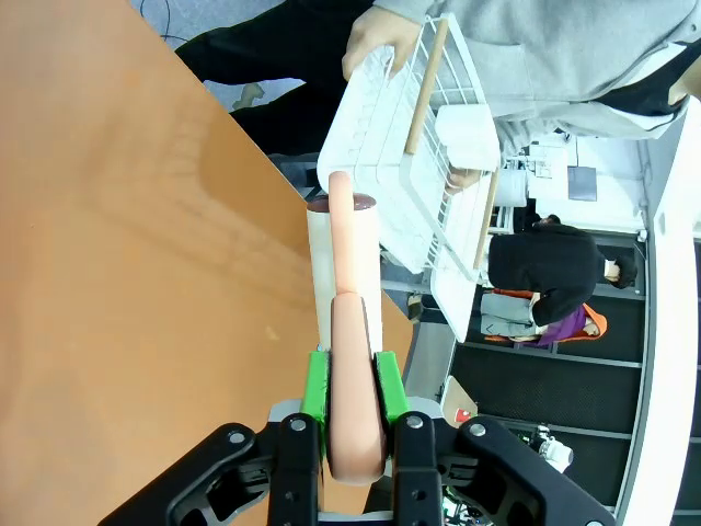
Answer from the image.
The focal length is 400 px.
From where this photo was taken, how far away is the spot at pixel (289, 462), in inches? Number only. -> 3.5
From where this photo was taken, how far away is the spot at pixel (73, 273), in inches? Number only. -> 12.6
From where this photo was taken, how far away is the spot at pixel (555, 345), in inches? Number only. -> 174.3
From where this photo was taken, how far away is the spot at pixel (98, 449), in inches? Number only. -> 13.2
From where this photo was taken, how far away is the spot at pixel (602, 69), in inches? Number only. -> 20.2
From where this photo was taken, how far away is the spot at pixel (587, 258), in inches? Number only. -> 79.5
